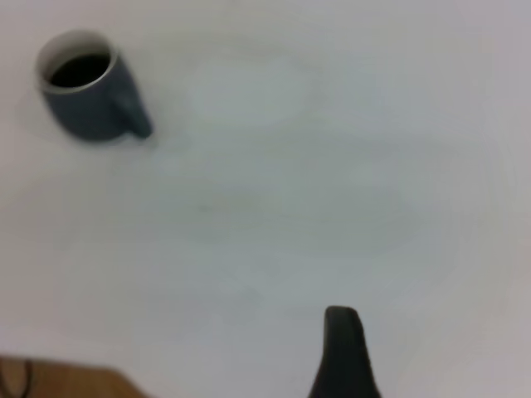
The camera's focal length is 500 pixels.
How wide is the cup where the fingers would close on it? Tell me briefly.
89 mm, roughly.
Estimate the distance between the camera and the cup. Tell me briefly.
Roughly 495 mm.
